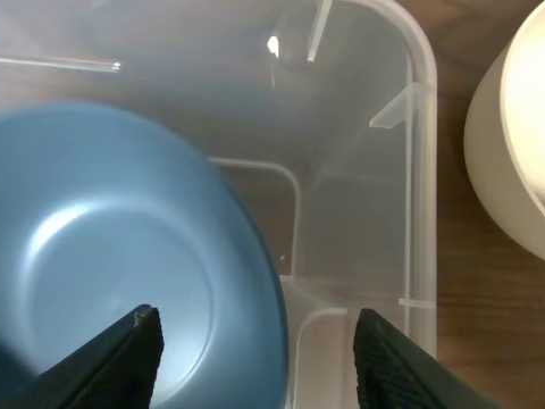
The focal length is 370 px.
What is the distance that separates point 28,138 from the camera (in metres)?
0.133

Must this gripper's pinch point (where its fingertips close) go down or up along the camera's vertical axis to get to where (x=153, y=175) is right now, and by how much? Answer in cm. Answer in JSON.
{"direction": "up", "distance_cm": 4.7}

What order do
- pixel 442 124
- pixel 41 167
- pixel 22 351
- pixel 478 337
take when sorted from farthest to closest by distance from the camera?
pixel 442 124
pixel 478 337
pixel 22 351
pixel 41 167

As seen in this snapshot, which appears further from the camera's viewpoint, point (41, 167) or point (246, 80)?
point (246, 80)

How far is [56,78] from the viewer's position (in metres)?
0.232

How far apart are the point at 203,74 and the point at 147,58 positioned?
0.130 ft

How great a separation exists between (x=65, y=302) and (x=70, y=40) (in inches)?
6.83

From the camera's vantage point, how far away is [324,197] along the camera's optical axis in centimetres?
22.7

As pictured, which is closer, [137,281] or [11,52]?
[137,281]

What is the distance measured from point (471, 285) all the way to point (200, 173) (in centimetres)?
18.7

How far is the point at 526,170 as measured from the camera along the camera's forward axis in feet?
0.812

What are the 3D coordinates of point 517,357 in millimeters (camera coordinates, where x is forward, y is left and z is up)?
(226, -146, -91)

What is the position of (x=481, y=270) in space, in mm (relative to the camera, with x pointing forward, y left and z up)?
(234, -130, -41)

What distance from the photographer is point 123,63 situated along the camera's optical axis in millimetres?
236

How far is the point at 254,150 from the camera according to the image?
8.98 inches

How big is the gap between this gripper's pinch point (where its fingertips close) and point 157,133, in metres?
0.079

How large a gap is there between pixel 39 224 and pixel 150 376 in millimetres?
112

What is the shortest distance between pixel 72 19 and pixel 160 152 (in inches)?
6.81

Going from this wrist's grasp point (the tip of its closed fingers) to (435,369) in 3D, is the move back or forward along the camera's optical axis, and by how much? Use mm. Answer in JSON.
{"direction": "back", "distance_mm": 29}

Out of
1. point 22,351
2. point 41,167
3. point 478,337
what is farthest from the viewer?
point 478,337

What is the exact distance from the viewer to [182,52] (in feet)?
0.785

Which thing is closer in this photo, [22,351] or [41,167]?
[41,167]

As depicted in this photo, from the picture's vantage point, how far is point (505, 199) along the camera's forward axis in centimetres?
19.5

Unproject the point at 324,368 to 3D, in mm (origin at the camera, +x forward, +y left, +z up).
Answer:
(214, -29, -94)

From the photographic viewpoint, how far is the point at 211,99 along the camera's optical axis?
23.5cm

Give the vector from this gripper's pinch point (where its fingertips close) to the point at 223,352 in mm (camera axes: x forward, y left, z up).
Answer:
(71, 17, -33)

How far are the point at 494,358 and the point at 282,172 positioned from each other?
0.169 m
